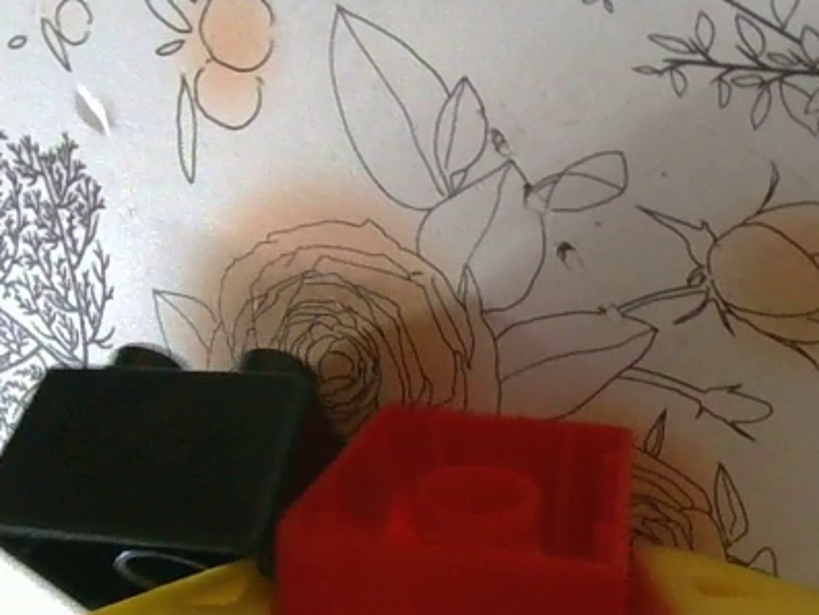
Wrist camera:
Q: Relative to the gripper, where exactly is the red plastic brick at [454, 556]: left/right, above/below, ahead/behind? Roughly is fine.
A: Left 2 mm, up 17 mm and back 13 mm.
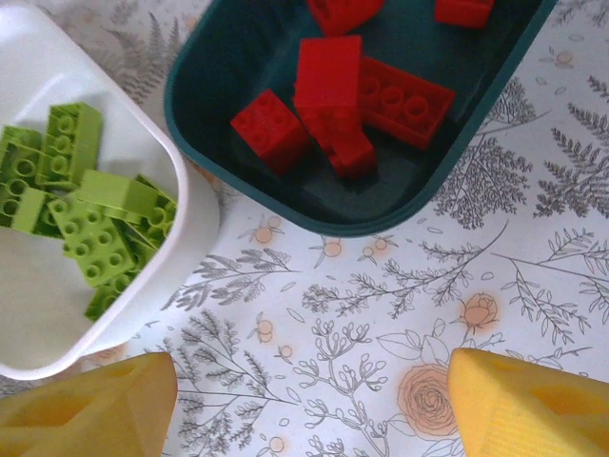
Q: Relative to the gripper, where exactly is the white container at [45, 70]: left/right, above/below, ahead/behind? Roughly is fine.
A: Left 215 mm, up 61 mm and forward 261 mm.
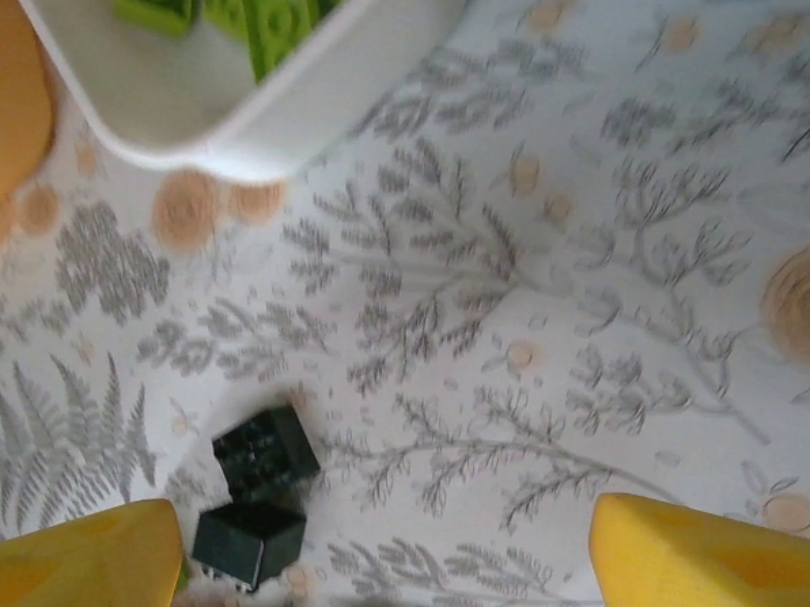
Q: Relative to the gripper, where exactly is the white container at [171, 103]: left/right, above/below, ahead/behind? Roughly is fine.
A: Left 97 mm, up 60 mm and forward 200 mm.
